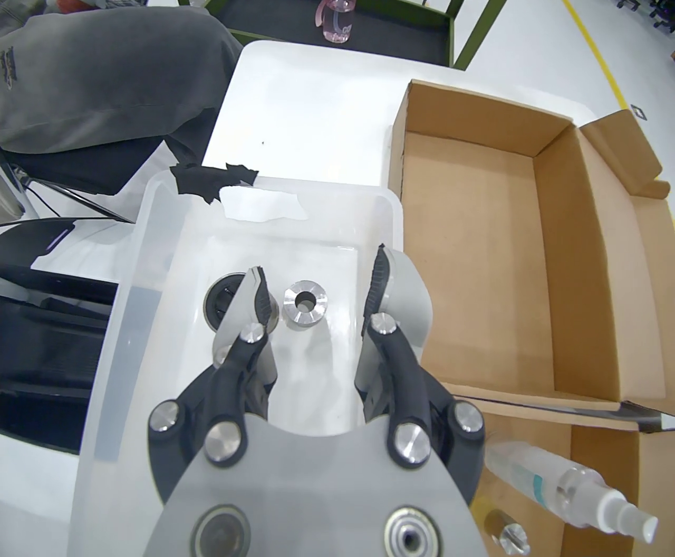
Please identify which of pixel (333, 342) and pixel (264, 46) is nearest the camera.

pixel (333, 342)

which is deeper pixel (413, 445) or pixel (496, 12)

pixel (496, 12)

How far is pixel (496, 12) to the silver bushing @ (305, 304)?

0.619 m

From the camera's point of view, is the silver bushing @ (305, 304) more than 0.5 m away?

no

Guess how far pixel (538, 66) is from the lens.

1.404 m

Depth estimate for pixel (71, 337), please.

0.493 m

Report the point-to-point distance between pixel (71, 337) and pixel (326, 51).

0.728 m

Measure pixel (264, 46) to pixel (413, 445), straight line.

0.515 m

